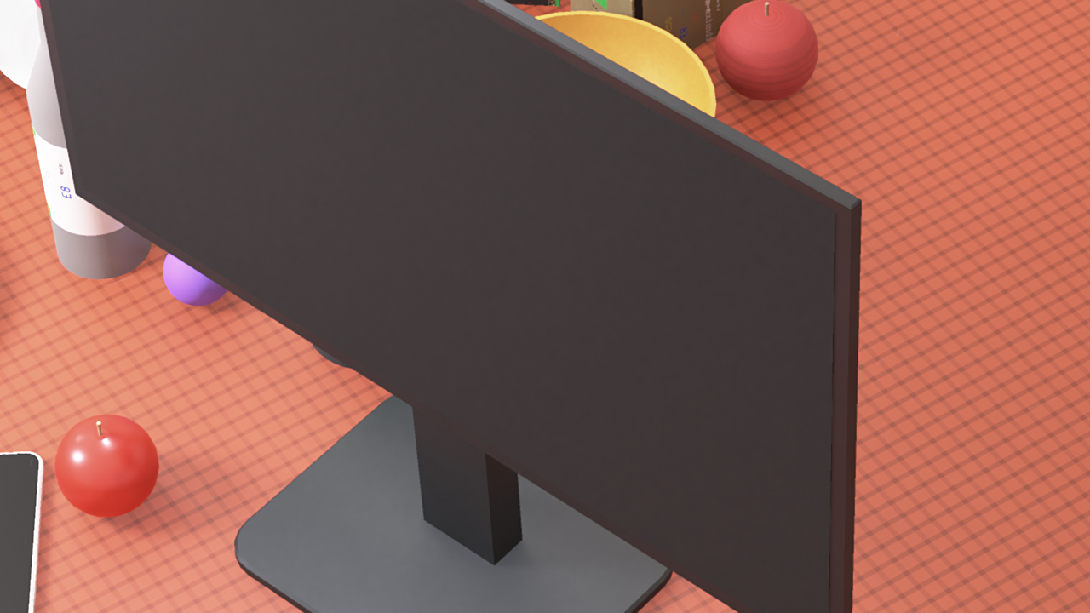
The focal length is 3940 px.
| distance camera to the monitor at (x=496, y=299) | 2.07 m |
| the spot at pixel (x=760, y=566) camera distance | 2.05 m |
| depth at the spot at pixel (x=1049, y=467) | 2.32 m |
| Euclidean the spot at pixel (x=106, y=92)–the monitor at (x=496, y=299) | 0.30 m |
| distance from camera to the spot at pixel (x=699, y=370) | 1.98 m |
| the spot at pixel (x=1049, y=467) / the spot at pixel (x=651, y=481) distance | 0.34 m |
